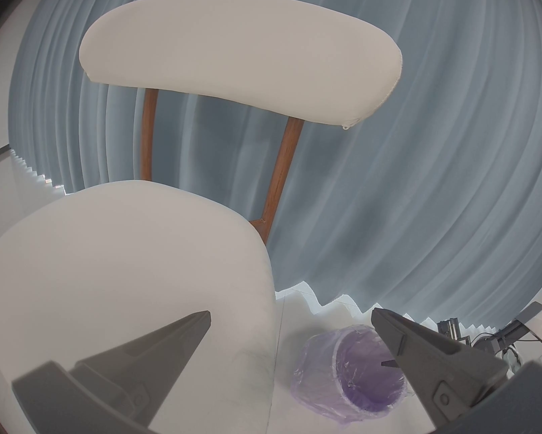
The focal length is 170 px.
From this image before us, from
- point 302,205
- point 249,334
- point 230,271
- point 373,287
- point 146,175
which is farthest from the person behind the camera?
point 373,287

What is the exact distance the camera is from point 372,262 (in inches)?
24.18

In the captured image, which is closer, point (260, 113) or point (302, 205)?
point (260, 113)

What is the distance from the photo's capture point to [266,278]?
20.3 centimetres

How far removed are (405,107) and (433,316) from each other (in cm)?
104.2

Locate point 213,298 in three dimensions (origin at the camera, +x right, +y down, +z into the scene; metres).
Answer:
(-0.058, 0.078, 0.157)

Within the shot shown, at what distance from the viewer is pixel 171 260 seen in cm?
18.0

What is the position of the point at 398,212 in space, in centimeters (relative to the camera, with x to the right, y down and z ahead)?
(34.8, -1.7, 40.4)

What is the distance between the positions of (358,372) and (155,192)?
2.256 feet

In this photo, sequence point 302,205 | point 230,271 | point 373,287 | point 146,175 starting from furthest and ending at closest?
point 373,287
point 302,205
point 146,175
point 230,271

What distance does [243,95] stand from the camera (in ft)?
0.810

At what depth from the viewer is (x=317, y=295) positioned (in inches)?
25.97

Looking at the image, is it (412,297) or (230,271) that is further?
(412,297)

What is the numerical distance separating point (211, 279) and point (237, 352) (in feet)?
0.261

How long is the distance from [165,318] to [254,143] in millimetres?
424

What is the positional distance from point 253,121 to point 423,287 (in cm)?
89.0

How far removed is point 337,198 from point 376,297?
1.562 ft

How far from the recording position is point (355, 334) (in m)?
0.346

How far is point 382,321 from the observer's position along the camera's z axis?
7.0 centimetres

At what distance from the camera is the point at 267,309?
0.168 meters

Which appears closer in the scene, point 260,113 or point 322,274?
point 260,113

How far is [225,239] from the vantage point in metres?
0.236

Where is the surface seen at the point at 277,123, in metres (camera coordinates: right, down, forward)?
(0.012, -0.221, 0.388)
